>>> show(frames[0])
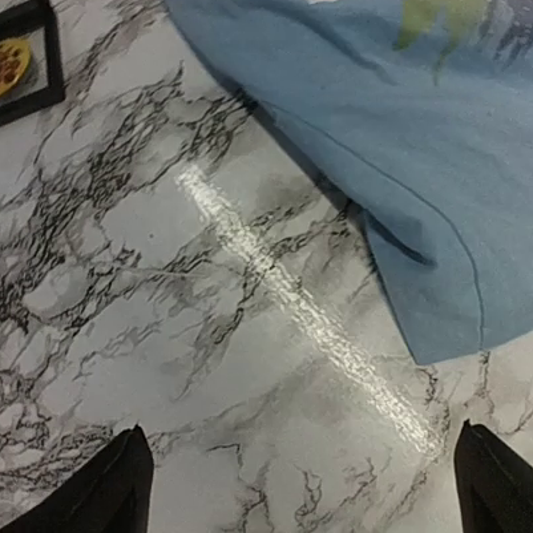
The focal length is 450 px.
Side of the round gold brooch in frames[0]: left.
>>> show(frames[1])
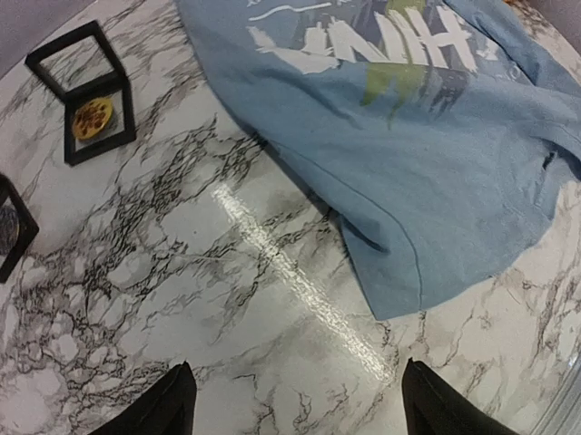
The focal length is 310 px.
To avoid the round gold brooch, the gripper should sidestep right.
